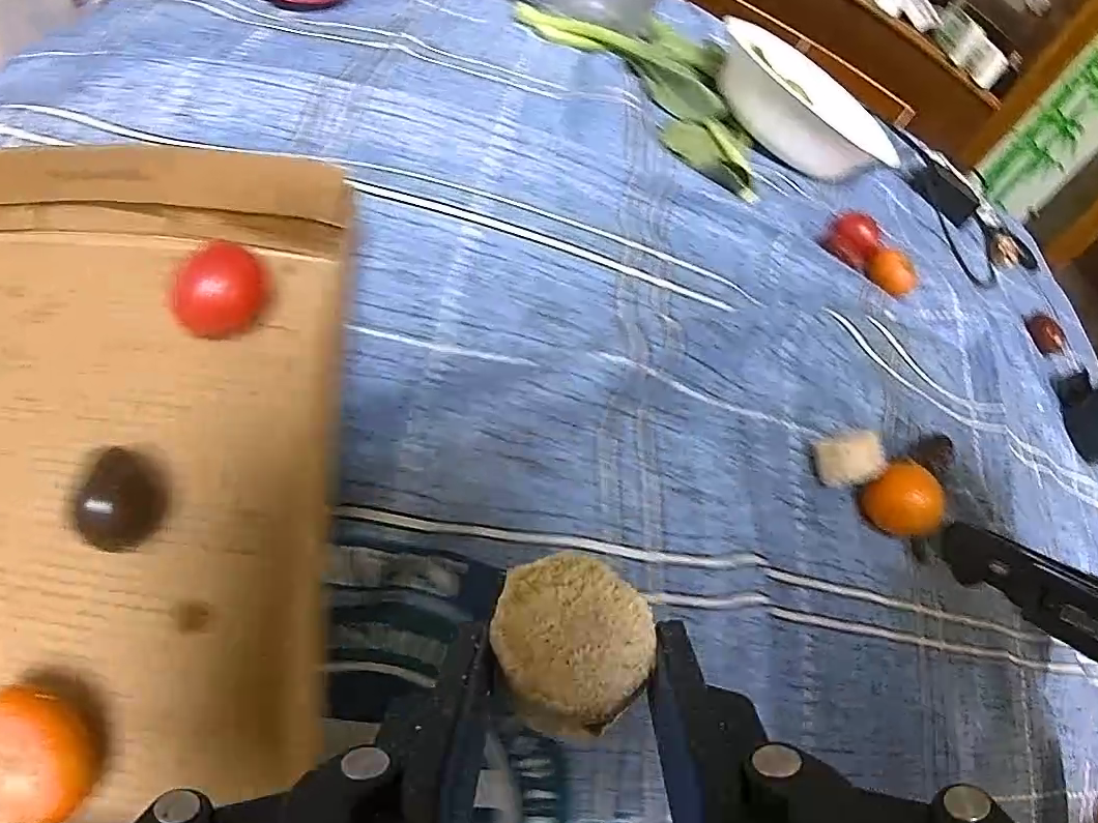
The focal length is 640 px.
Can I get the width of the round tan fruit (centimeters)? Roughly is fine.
3 centimeters.
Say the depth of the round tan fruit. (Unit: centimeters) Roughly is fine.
11 centimeters.
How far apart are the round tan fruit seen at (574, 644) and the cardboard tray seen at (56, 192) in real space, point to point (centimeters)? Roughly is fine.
23 centimeters.
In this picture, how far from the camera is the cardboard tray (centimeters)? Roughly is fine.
15 centimeters.
